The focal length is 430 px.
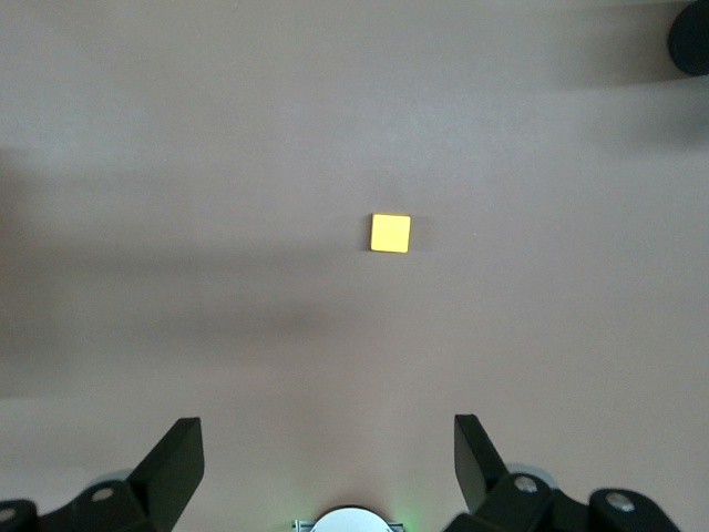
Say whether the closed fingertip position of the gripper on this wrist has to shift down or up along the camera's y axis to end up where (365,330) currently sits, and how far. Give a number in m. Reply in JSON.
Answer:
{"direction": "down", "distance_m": 0.037}

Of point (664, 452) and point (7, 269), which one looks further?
point (664, 452)

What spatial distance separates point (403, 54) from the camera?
57.9 cm

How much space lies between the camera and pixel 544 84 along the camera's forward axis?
23.00 inches

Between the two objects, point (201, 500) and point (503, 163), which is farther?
point (201, 500)

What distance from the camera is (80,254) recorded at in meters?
0.639

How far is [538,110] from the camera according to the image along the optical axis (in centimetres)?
59.1

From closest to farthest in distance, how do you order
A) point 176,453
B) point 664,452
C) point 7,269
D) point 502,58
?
point 176,453 → point 502,58 → point 7,269 → point 664,452

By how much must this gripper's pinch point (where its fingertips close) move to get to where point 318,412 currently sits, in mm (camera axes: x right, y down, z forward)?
(-51, 172, 520)

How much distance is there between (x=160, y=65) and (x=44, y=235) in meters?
0.305

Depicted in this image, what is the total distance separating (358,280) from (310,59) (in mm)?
317

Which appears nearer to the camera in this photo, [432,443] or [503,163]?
[503,163]

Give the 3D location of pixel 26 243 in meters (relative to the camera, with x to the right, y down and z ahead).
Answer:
(-0.497, -0.037, 0.637)

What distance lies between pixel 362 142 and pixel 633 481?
2.297 ft

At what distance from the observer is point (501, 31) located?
0.572m

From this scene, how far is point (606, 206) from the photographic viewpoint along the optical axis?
24.21 inches

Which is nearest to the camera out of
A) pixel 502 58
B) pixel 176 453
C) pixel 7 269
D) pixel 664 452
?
pixel 176 453

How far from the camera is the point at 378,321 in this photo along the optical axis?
65.4 centimetres

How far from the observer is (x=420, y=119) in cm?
59.6

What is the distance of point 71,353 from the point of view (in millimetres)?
670

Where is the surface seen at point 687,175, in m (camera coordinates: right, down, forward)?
(0.470, -0.131, 0.605)

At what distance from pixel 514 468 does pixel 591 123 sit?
1.789 ft

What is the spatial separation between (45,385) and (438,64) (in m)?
0.774

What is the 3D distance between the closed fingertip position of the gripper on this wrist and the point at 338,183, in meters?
0.485

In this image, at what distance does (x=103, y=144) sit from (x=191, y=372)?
1.190 ft

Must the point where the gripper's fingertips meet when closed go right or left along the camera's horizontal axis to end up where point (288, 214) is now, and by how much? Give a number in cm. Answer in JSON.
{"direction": "left", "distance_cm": 8.9}

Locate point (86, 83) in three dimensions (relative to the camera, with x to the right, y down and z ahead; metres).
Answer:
(-0.377, -0.257, 0.592)
